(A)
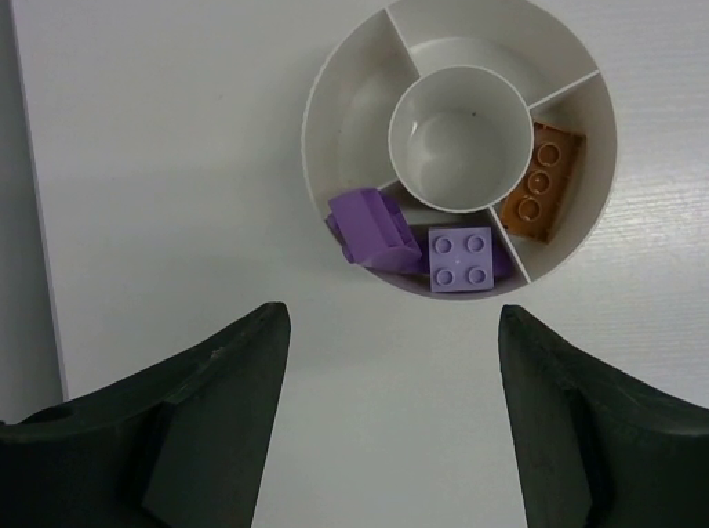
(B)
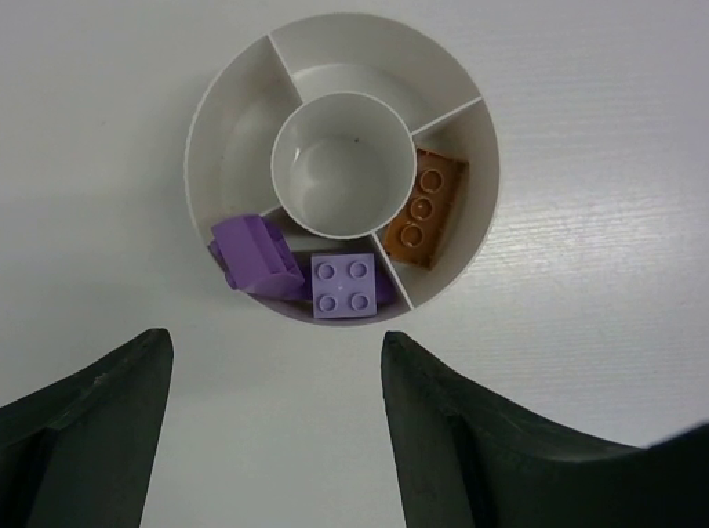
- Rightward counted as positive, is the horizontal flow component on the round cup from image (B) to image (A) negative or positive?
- Positive
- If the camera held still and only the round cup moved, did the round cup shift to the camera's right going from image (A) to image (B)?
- No
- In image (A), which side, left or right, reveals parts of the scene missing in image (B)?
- Left
